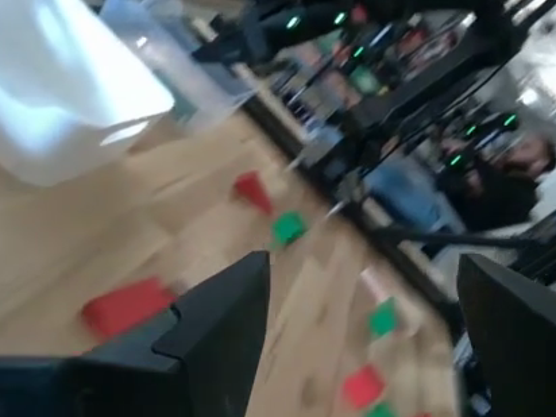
- How far off is the red block located at (127, 307) from whoever took this picture? Reply in plain English.
- It's roughly 31.5 centimeters from the lens.
- What is the up/down distance the TCP must travel in the tool frame to align with the red block located at (127, 307)? Reply in plain English.
- Roughly 12.6 centimeters down.
- Sideways move to line up with the red block located at (127, 307), please. Reply in plain English.
- Roughly 15.9 centimeters to the left for the red block located at (127, 307).
